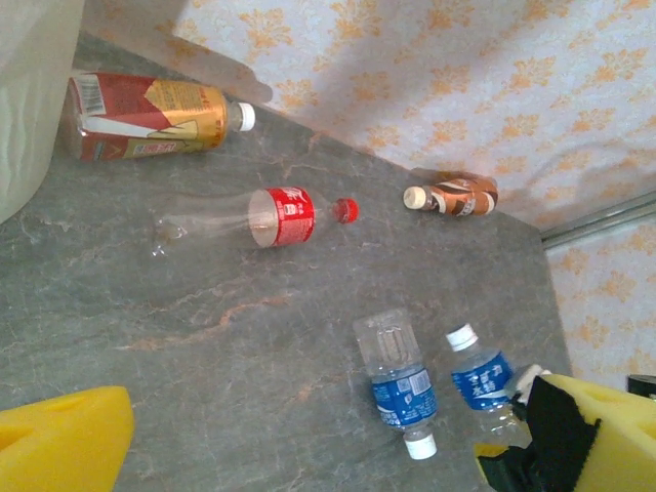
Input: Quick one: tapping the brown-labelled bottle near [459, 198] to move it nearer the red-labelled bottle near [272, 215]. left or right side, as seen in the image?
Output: Right.
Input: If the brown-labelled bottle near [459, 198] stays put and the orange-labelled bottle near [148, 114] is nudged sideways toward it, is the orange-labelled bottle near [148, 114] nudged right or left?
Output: Right.
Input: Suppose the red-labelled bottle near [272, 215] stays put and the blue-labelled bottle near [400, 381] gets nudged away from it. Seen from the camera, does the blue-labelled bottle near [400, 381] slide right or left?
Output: Right.
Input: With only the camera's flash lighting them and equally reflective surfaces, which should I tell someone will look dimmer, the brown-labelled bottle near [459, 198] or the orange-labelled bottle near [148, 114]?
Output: The brown-labelled bottle.
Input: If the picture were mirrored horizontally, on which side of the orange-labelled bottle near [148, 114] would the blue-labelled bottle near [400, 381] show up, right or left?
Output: Left.
